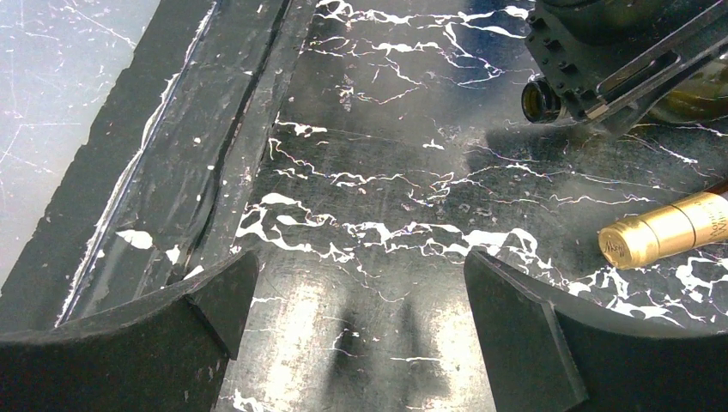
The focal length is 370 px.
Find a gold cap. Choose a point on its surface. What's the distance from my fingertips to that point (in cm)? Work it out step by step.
Where the fingertips would meet: at (359, 257), depth ≈ 14.9 cm
Gold cap: at (627, 239), depth ≈ 20.7 cm
Ahead = object depth - fingertip depth = 20.7 - 14.9 = 5.8 cm
Right of the fingertips ≈ 15.0 cm
Down from the fingertips ≈ -0.2 cm
Distance = sqrt(ahead^2 + right^2 + down^2) = sqrt(5.8^2 + 15.0^2 + (-0.2)^2) = 16.1 cm
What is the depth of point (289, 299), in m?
0.259
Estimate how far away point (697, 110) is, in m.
0.264
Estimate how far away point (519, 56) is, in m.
0.320
